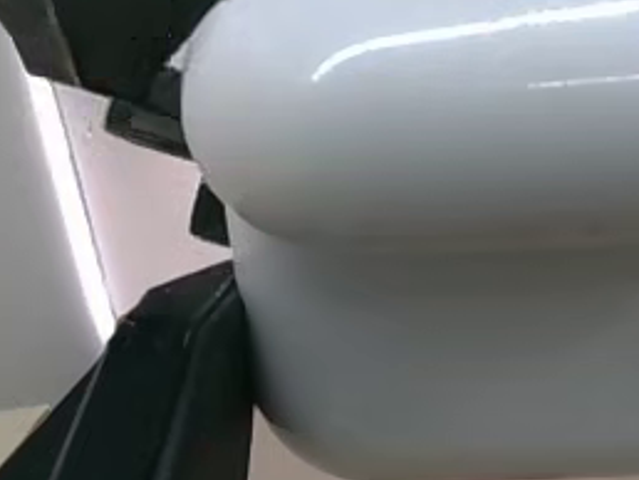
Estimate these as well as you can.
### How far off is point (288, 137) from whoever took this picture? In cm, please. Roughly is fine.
7 cm

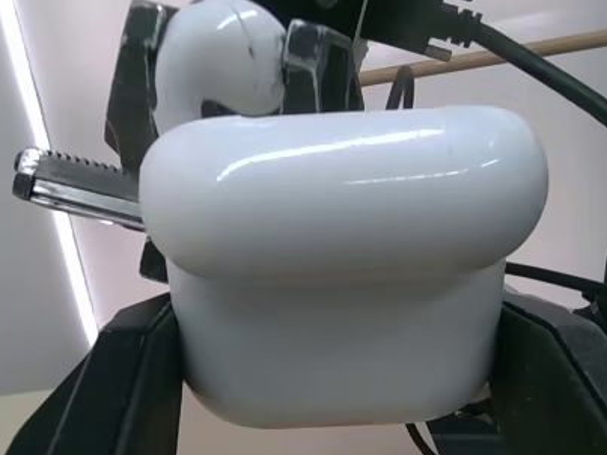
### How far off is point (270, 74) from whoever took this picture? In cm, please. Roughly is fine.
13 cm

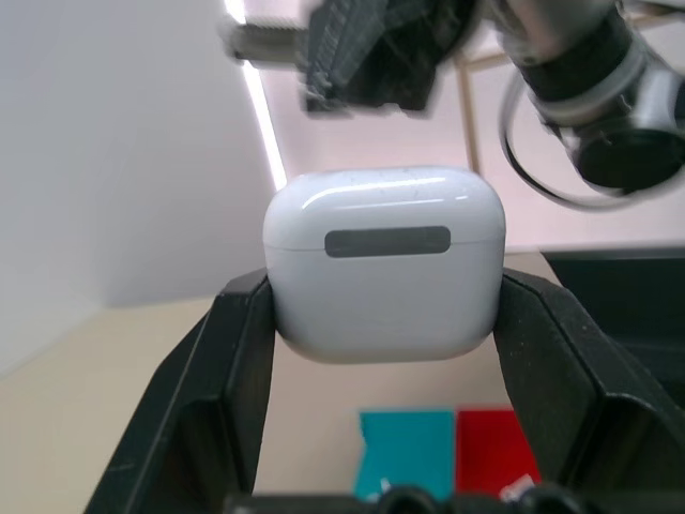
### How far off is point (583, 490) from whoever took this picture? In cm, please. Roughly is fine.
7 cm

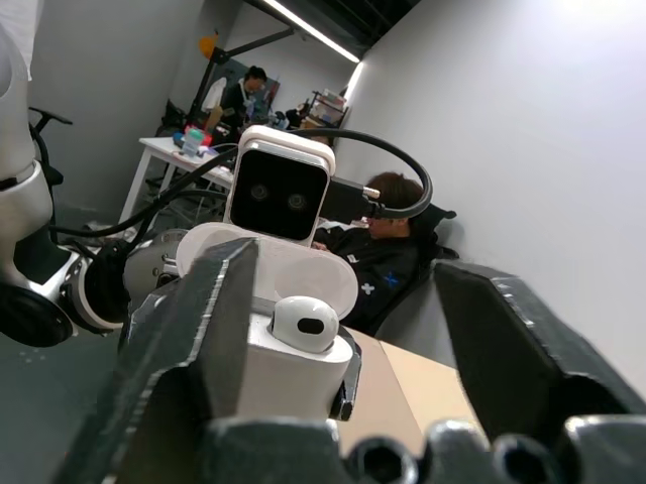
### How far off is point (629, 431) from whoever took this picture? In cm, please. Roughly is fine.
5 cm

